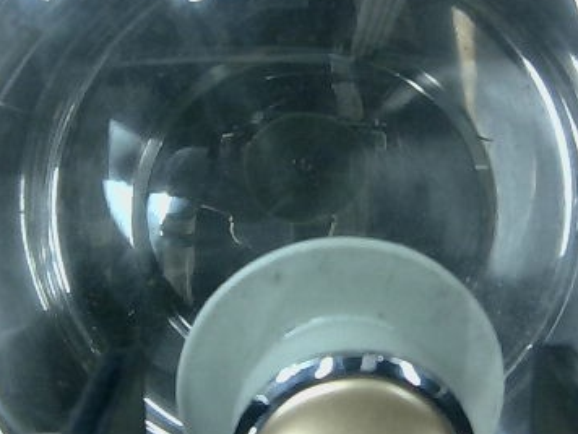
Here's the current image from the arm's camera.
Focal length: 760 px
Q: In this photo, does the spot at pixel 31,38 lie less than 41 cm from the point the shot was taken from? (yes/no)
A: Yes
Q: What's the depth to the spot at pixel 450,225? Roughly is fine.
A: About 28 cm
Q: Could you estimate how far the spot at pixel 569,4 is from the camera? Roughly is fine.
A: About 19 cm
Q: How much farther off is the spot at pixel 223,360 than the spot at pixel 302,376? Roughly is fine.
A: About 2 cm
Q: Is the separation between the spot at pixel 296,316 and the camera under 40 cm? (yes/no)
A: Yes
